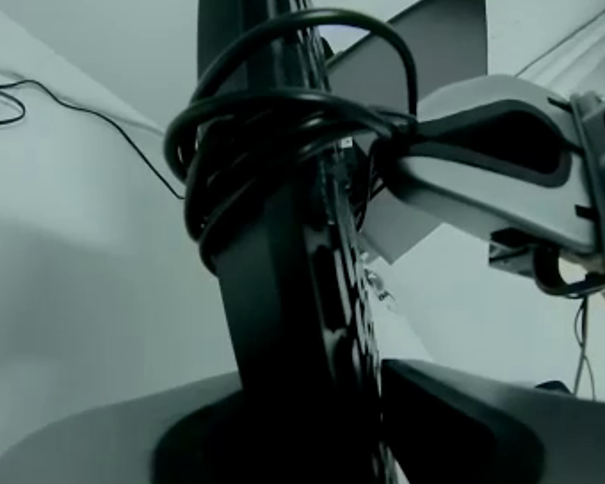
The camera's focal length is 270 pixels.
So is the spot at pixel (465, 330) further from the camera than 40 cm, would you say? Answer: Yes.
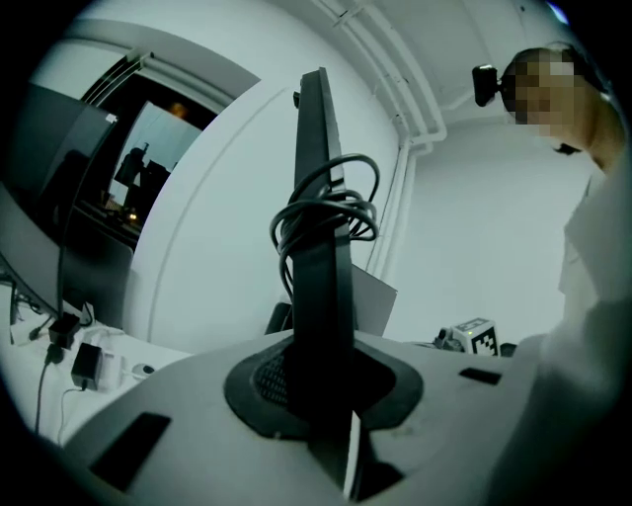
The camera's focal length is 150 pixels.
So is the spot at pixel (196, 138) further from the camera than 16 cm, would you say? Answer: Yes.
